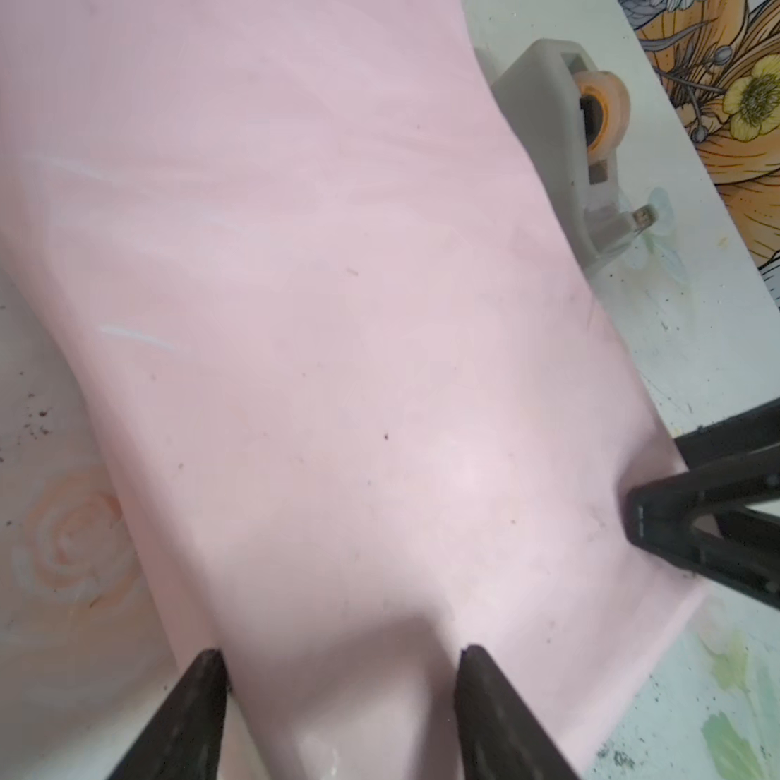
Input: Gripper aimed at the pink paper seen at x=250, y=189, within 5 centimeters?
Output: no
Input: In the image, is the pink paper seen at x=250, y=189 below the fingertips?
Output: no
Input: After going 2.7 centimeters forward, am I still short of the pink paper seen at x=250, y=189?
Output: yes
